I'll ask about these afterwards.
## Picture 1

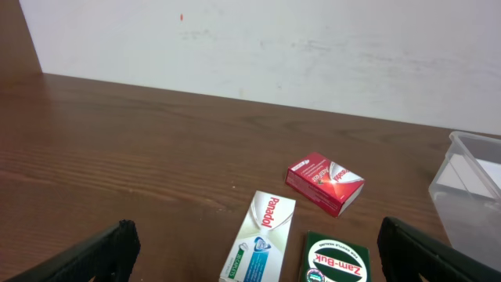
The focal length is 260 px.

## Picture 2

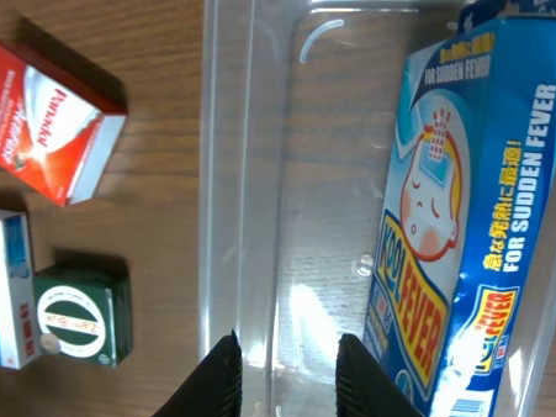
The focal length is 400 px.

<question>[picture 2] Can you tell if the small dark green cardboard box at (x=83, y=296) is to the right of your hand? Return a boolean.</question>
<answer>false</answer>
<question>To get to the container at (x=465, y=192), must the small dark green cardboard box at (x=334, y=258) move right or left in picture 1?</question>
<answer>right</answer>
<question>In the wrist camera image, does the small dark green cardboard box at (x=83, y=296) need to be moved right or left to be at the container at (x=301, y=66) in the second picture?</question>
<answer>right</answer>
